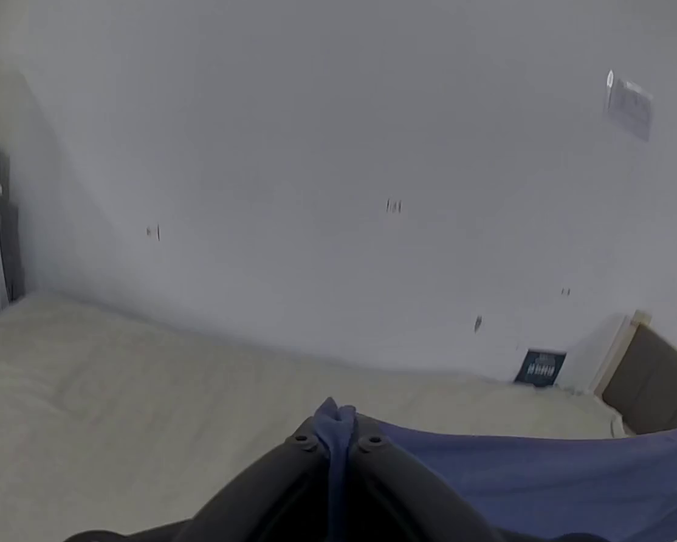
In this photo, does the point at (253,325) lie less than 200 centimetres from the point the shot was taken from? Yes.
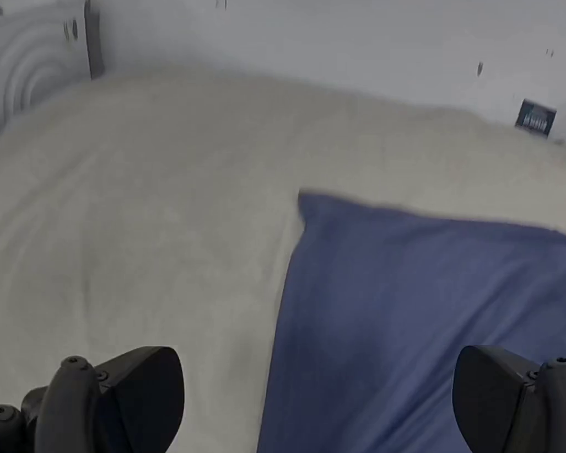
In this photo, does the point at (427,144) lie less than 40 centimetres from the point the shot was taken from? No.
